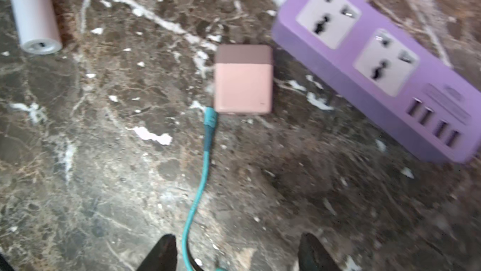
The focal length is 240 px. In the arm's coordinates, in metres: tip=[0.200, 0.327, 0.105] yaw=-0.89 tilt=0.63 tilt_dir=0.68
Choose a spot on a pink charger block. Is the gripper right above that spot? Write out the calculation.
Pink charger block: pixel (244, 81)
Where the gripper would land: (236, 199)
Error right in the image: about 0.005 m
Error up in the image: about 0.079 m
Image right, in the arm's axes = (cos(yaw), sin(yaw)) = (cos(-0.89), sin(-0.89)) = (0.629, -0.777)
Image up, in the arm's axes = (-sin(yaw), cos(yaw)) = (0.777, 0.629)
Move = error right * image right + error up * image up = 0.005 * (0.629, -0.777) + 0.079 * (0.777, 0.629) = (0.065, 0.046) m
Goal = tip + move = (0.200, 0.327) + (0.065, 0.046) = (0.265, 0.373) m
Length of the move = sqrt(0.065^2 + 0.046^2) = 0.080 m
Lined up (within 0.02 m)? 0.080 >= 0.02, so no
